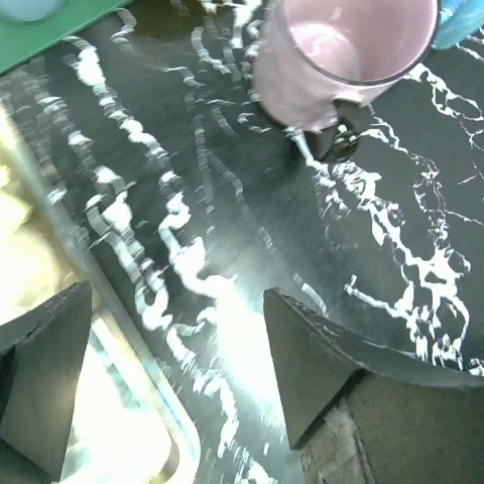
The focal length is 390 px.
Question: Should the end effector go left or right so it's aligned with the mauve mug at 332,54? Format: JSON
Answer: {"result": "right"}

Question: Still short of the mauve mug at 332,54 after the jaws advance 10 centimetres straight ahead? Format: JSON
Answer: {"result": true}

